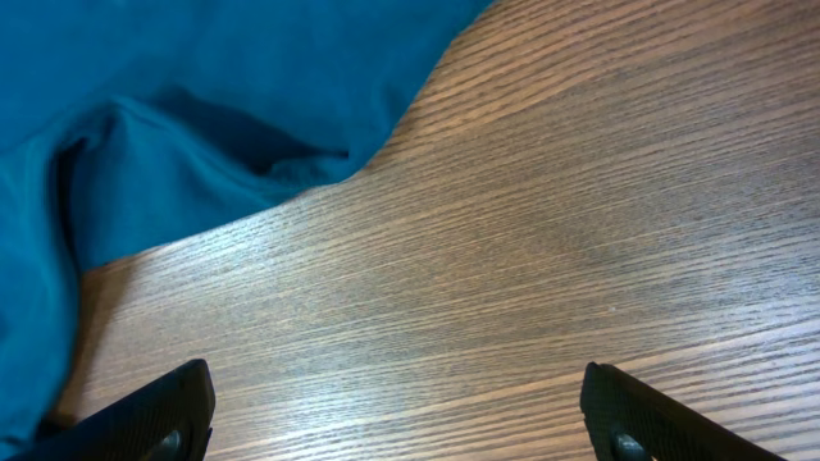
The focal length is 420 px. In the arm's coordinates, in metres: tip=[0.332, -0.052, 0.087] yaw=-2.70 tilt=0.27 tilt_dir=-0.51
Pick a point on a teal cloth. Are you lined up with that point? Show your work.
Teal cloth: at (192, 108)
Going straight down, the gripper lands at: (441, 260)
Offset right in the picture ≈ -0.120 m
Offset up in the picture ≈ 0.069 m
Picture right, in the arm's axes = (cos(yaw), sin(yaw)) = (cos(-2.70), sin(-2.70)) = (-0.904, -0.427)
Picture up, in the arm's axes = (-sin(yaw), cos(yaw)) = (0.427, -0.904)
Move = offset right × picture right + offset up × picture up = -0.120 × (-0.904, -0.427) + 0.069 × (0.427, -0.904) = (0.138, -0.011) m
Goal = tip + move = (0.332, -0.052) + (0.138, -0.011) = (0.470, -0.063) m
Distance to move = √(0.138² + (-0.011)²) = 0.138 m
Lined up (within 0.02 m)? 0.138 ≥ 0.02, so no
